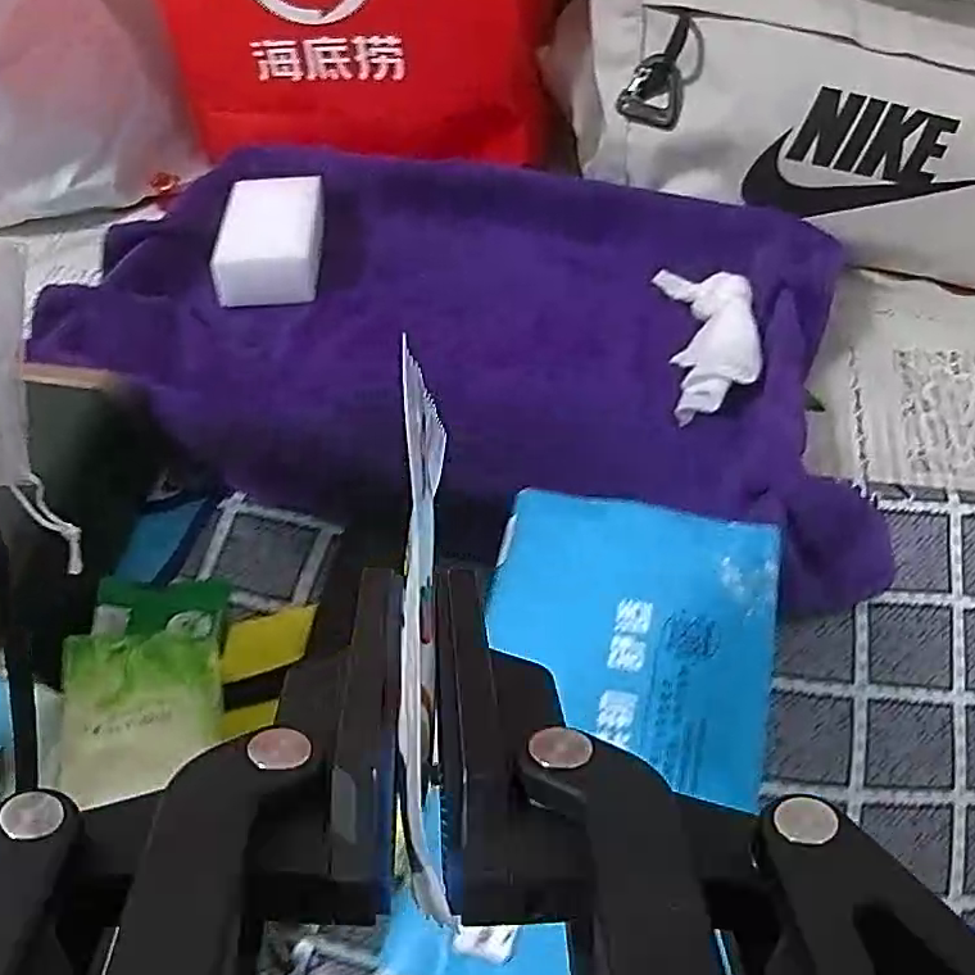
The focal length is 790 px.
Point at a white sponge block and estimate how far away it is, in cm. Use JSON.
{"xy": [266, 239], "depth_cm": 39.6}
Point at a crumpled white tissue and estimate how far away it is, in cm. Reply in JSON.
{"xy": [716, 320], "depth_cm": 34.2}
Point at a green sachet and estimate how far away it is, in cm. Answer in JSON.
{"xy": [146, 685], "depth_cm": 22.8}
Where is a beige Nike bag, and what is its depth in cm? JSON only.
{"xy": [849, 85], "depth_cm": 33.3}
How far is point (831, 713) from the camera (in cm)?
23.3
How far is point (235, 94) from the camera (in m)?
0.47
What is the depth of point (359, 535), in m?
0.30
